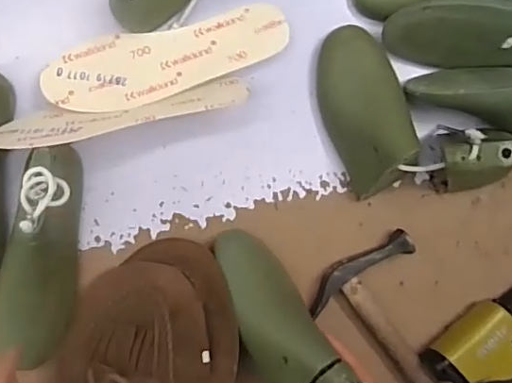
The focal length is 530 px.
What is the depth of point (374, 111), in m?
0.52
